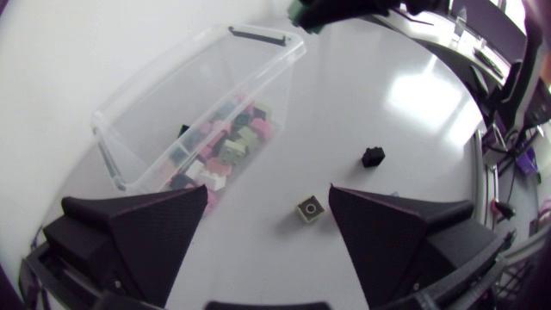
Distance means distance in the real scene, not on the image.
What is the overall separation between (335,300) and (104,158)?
340 millimetres

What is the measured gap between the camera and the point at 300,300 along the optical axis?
19.9 cm

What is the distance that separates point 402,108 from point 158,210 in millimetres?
494

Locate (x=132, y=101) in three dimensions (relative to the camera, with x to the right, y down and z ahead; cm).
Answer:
(-20.2, -5.9, 23.7)

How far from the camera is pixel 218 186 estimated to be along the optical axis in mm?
287

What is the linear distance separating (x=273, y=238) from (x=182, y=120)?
25.6 centimetres

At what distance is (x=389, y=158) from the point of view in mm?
314

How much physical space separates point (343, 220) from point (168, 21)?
63.7 centimetres

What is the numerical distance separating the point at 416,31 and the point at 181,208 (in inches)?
48.79

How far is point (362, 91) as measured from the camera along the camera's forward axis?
1.381 ft

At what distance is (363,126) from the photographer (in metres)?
0.36

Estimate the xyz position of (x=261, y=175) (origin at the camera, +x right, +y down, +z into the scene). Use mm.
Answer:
(-10, 58, 319)

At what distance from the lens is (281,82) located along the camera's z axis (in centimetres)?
26.2

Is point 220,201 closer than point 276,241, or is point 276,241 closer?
point 276,241

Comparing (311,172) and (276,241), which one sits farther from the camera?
(311,172)

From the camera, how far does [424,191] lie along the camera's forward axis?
0.867 ft

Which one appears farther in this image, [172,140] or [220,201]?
[172,140]

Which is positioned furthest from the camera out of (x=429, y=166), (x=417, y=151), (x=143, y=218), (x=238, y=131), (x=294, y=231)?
(x=417, y=151)

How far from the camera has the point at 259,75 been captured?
0.19 meters

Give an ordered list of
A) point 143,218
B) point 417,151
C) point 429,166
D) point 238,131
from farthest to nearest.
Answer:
point 417,151 → point 429,166 → point 238,131 → point 143,218

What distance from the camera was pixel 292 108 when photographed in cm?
40.4

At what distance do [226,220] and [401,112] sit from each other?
0.43 meters

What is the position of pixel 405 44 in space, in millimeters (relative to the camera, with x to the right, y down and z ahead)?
(576, -400, 589)
